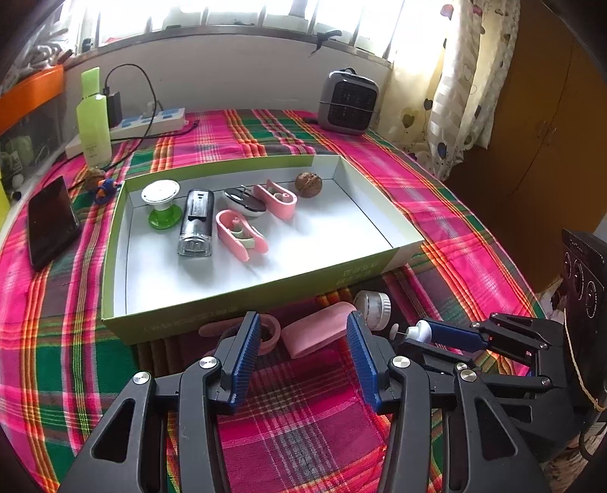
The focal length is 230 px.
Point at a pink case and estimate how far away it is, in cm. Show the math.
Pixel: (308, 334)
Opposite edges: (313, 313), (328, 343)
Size in the image = sqrt((328 - 313)**2 + (343 - 313)**2) = 34 px
Actual size ~ 2.0 cm
Distance from the camera = focal length * actual size / size in the image = 230 * 2.0 / 34 = 13.5 cm
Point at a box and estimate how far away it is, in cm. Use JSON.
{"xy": [346, 235], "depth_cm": 21.9}
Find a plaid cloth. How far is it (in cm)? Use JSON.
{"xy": [304, 432], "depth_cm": 10.7}
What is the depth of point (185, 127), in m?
0.337
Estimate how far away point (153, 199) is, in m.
0.155
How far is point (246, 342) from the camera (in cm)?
9.1
